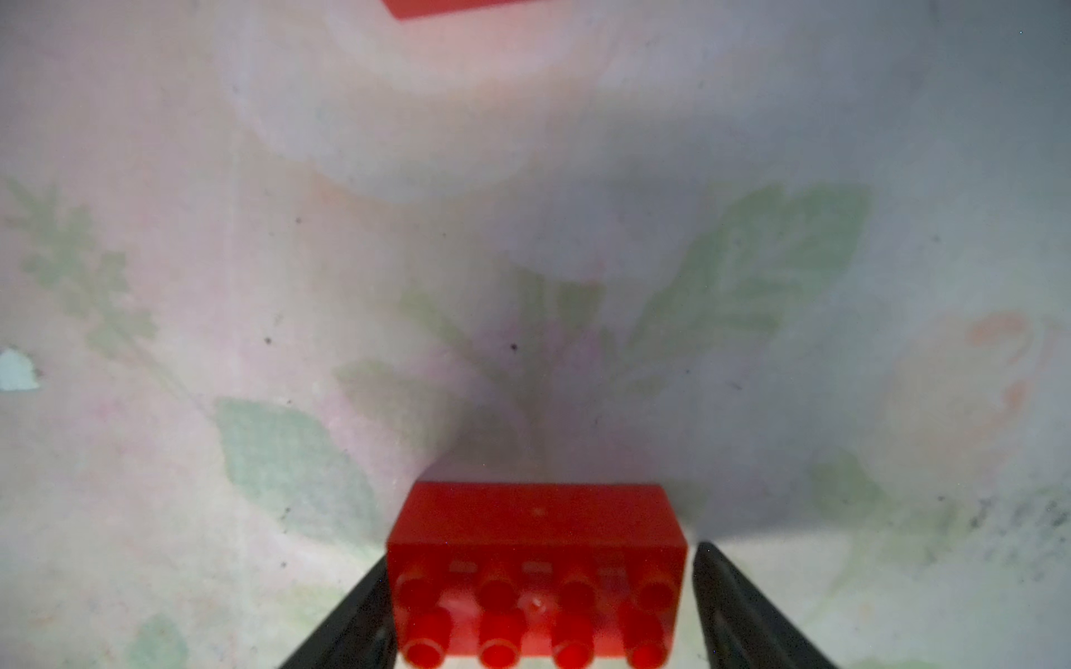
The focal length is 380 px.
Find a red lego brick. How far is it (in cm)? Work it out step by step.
Position in the image: (526, 570)
Edges: (389, 575), (683, 575)
Size in pixels = 683 − 389 = 294 px
Actual size ≈ 6.0 cm
Distance = focal length × actual size / size in pixels = 380 × 6.0 / 294 = 7.8 cm
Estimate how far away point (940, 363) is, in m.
0.088
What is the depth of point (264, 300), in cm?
8.3
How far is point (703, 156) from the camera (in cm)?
7.5
